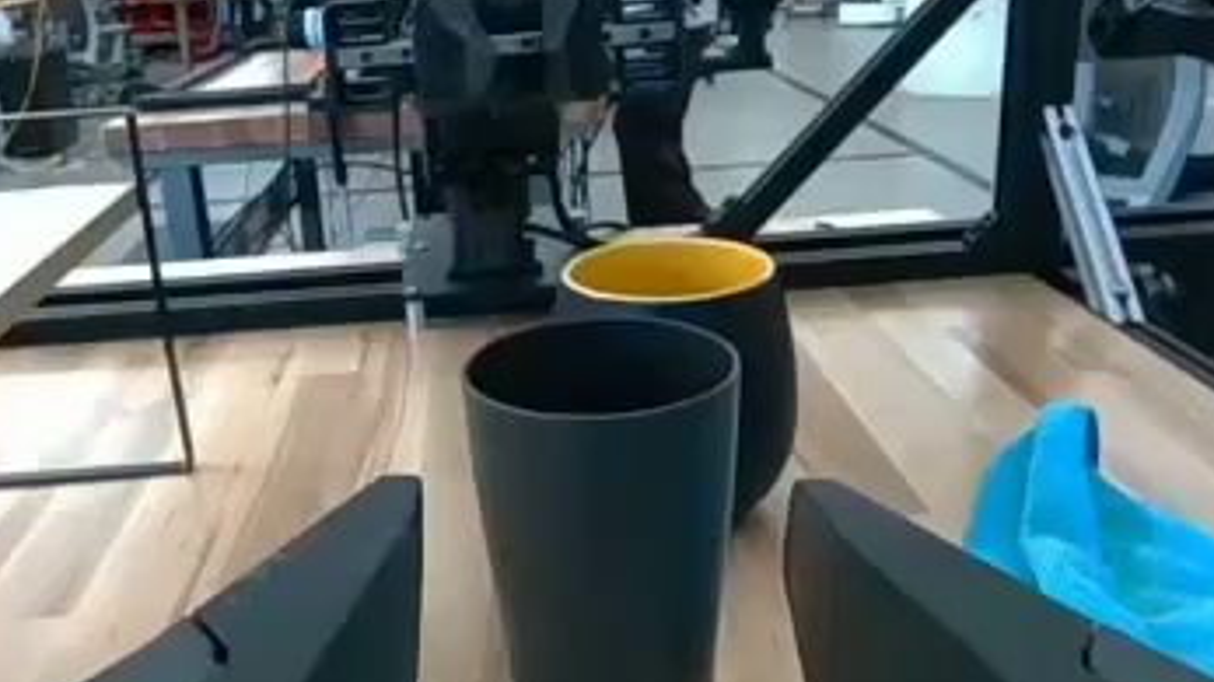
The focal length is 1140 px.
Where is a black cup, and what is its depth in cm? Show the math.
Position in the image: (634, 645)
Endpoints: (495, 564), (722, 564)
Size in pixels = 722 − 495 = 227 px
Real size ≈ 6.2 cm
Depth = focal length × real size ÷ size in pixels = 1140 × 6.2 ÷ 227 = 31.1 cm
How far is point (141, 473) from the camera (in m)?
0.565
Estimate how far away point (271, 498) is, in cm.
53.2
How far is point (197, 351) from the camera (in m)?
0.727
